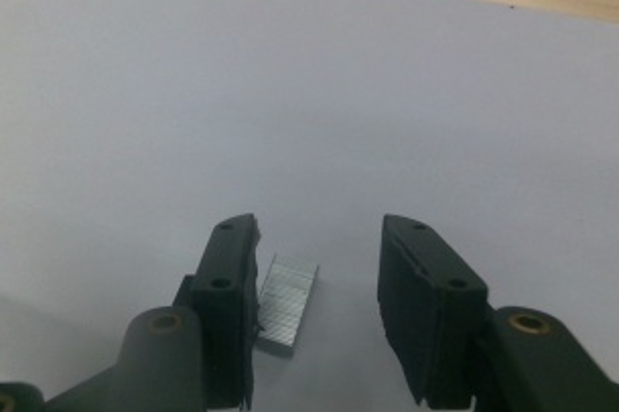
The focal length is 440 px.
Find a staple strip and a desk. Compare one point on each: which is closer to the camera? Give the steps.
Staple strip: at (287, 301), depth ≈ 11.7 cm
Desk: at (104, 102), depth ≈ 16.9 cm
Comparison: 11.7 < 16.9
Closer: staple strip
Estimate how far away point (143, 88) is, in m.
0.173
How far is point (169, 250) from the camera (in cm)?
13.3
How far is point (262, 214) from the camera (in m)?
0.139
